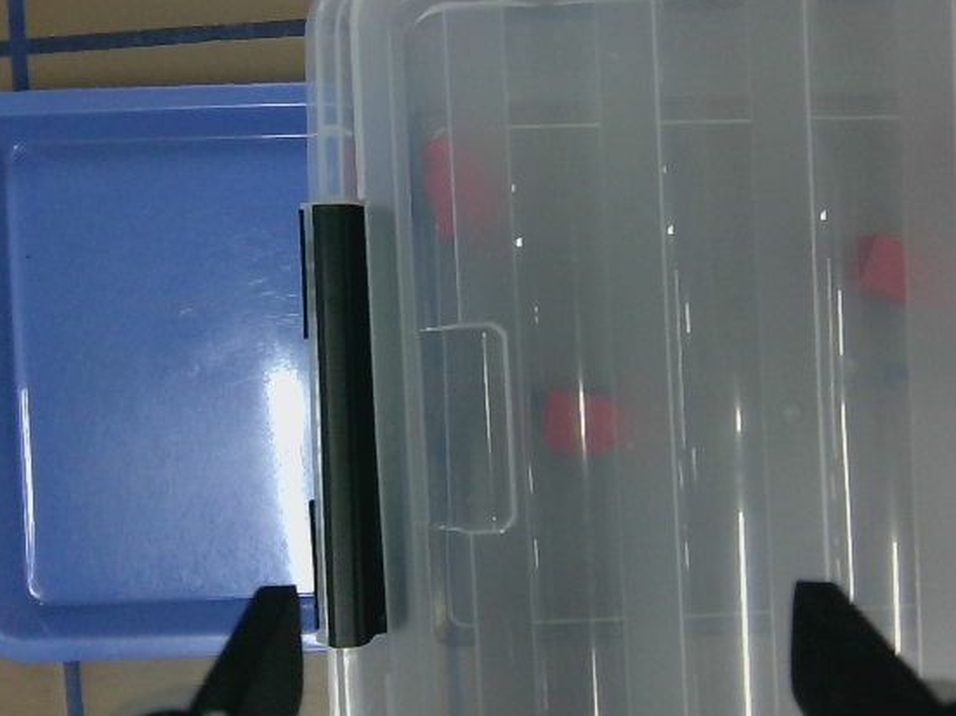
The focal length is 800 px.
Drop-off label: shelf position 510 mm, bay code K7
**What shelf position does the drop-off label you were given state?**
510 mm

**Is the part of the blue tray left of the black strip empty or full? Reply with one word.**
Empty

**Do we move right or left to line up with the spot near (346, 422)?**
left

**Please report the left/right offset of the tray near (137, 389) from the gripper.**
0.225 meters to the left

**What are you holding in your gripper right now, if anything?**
Nothing that I can see

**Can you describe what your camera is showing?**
A clear, ridged plastic lid with a black strip on its edge covers part of the view, with a few red objects visible through it and an empty blue tray surface to the left.

